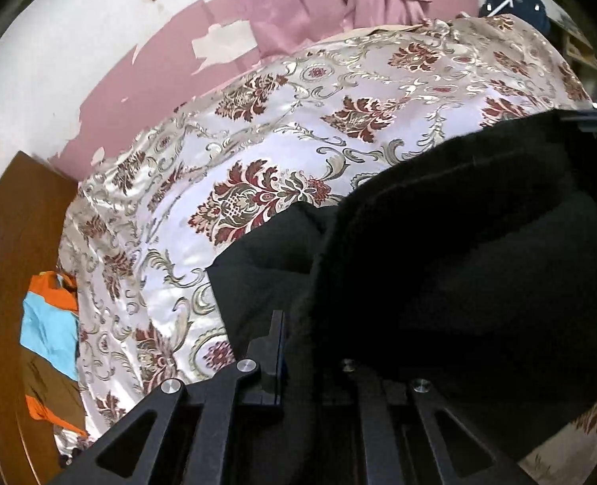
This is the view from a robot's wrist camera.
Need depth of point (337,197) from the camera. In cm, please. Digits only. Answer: 31.0
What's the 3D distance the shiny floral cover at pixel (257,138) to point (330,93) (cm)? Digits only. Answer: 22.8
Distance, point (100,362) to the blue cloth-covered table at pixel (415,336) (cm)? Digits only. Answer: no blue cloth-covered table in view
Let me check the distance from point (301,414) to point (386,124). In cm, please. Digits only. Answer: 42.6
